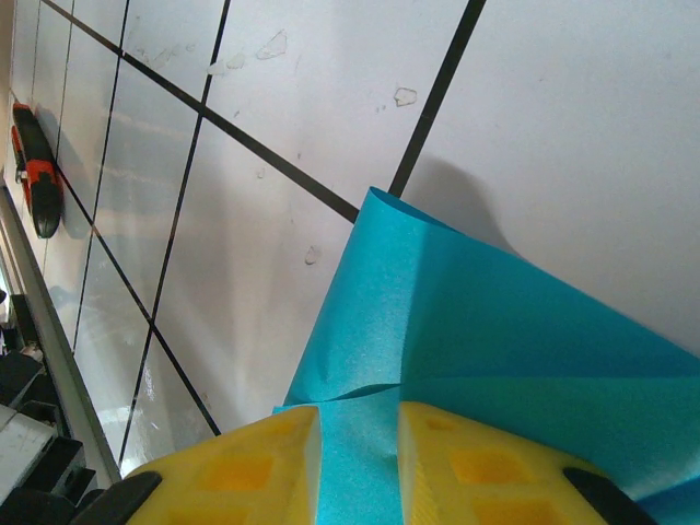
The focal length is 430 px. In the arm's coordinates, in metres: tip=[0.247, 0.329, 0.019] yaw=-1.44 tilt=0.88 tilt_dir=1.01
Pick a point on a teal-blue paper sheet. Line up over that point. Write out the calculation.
Teal-blue paper sheet: pixel (435, 317)
Going straight down, the gripper lands at: (367, 423)
Gap right in the picture: about 0.017 m
Gap up in the picture: about 0.024 m
Picture right, in the arm's axes = (cos(yaw), sin(yaw)) = (cos(-1.44), sin(-1.44)) = (0.130, -0.991)
Picture up, in the arm's axes = (-sin(yaw), cos(yaw)) = (0.991, 0.130)
Move = gap right * picture right + gap up * picture up = 0.017 * (0.130, -0.991) + 0.024 * (0.991, 0.130) = (0.026, -0.014) m
Goal = tip + move = (0.247, 0.329) + (0.026, -0.014) = (0.273, 0.315) m
Length of the move = sqrt(0.026^2 + (-0.014)^2) = 0.030 m
Lined up to begin with (within 0.02 m)? 0.030 >= 0.02, so no
